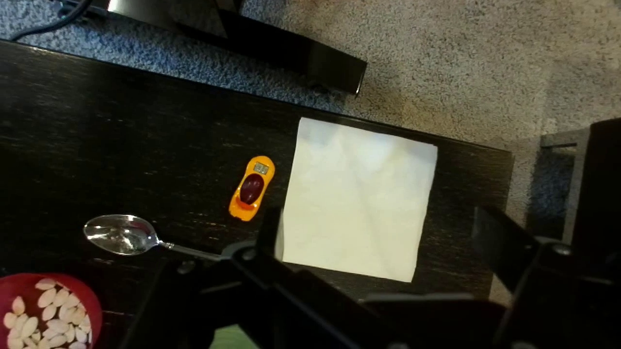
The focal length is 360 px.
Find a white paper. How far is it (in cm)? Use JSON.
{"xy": [359, 198], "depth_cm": 41.3}
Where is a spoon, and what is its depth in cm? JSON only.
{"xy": [122, 234], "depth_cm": 37.5}
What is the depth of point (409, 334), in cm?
7.5
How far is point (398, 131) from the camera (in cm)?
41.8
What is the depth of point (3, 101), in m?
0.382
